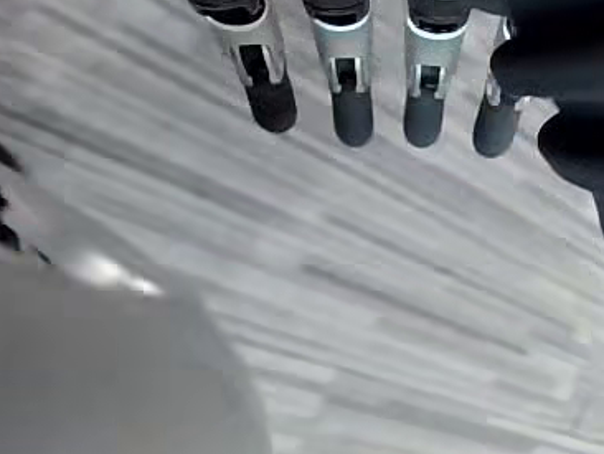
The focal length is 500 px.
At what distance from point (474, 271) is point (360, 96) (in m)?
0.672

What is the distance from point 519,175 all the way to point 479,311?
0.231 metres

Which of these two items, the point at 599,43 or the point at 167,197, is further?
the point at 167,197

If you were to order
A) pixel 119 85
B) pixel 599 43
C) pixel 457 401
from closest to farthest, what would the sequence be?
pixel 599 43, pixel 119 85, pixel 457 401

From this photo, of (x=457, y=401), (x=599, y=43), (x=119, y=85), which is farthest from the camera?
(x=457, y=401)

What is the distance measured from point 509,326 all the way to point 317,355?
13.28 inches

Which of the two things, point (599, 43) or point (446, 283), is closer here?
point (599, 43)

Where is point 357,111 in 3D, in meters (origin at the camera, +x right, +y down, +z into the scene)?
(0.019, -0.038, 0.166)

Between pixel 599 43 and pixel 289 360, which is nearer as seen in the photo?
pixel 599 43

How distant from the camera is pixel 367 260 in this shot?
0.728 m

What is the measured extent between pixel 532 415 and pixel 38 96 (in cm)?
88.0

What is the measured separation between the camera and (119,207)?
64.2cm

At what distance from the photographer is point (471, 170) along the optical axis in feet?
2.416

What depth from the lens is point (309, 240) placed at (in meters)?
0.702

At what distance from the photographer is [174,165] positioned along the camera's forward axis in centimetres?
64.4

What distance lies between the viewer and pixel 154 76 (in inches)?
24.49

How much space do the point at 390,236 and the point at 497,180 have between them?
19.9cm

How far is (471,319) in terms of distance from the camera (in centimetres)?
78.8

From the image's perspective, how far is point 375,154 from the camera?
2.295ft

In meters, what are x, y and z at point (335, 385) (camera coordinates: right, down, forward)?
(0.052, 0.243, 0.758)

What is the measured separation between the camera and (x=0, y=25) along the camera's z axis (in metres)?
0.574

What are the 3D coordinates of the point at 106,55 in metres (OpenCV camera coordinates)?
(-0.207, -0.186, 0.607)

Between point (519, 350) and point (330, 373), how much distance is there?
34.3cm
